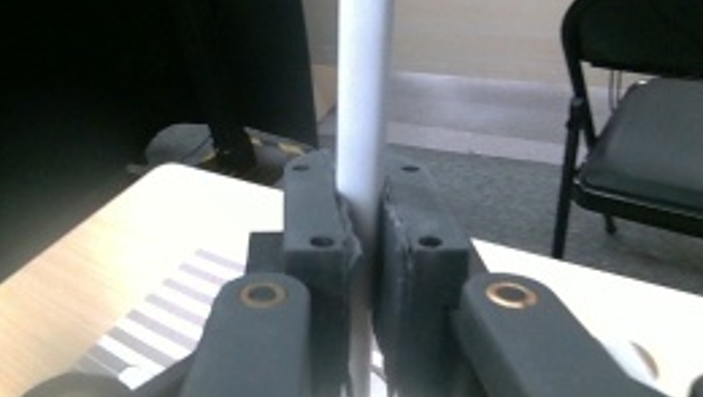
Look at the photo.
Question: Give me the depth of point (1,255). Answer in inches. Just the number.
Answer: 57.4

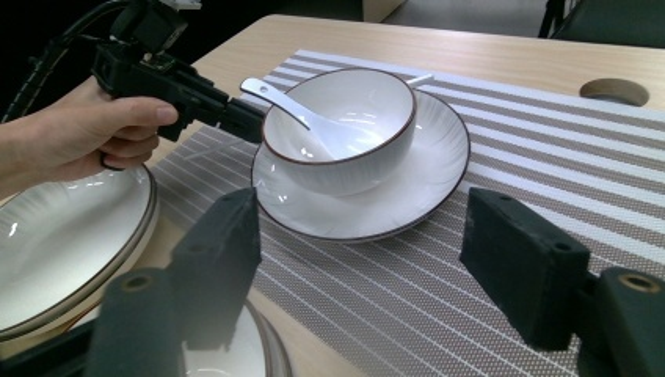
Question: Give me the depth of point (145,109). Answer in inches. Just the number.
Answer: 9.8

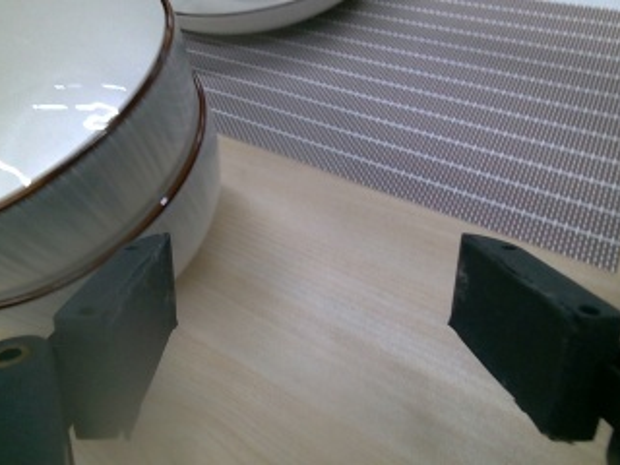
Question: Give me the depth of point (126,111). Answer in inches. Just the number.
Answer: 3.6

